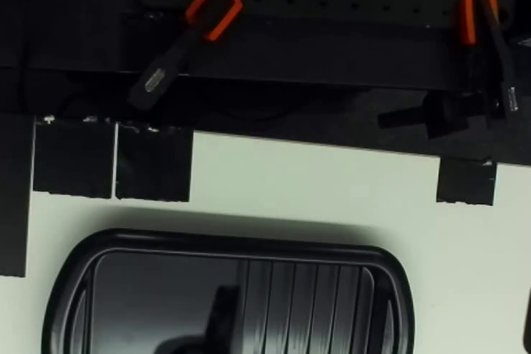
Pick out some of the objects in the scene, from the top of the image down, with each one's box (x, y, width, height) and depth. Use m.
black tape strip: [33, 118, 82, 80]; 0.357 m
black tape strip: [116, 123, 77, 78]; 0.368 m
black tape strip: [436, 158, 61, 48]; 0.420 m

